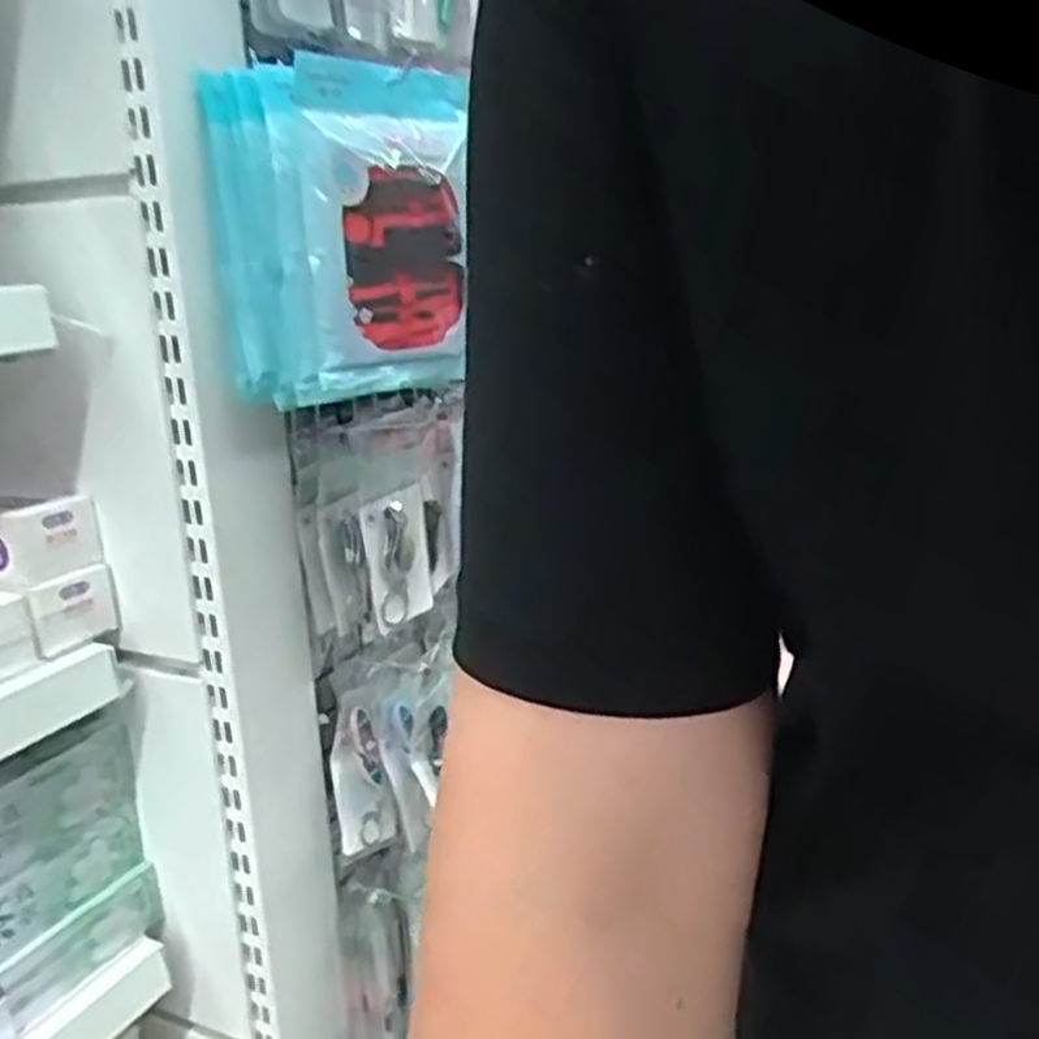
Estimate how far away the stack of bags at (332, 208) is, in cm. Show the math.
Edges: (305, 51), (305, 408)
Actual size ≈ 22.1 cm
Apparent size = 408 - 51 = 357 px
Focal length ≈ 1000 px
Distance from the camera = focal length · actual size / apparent size = 1000 · 22.1 / 357 = 61.9 cm
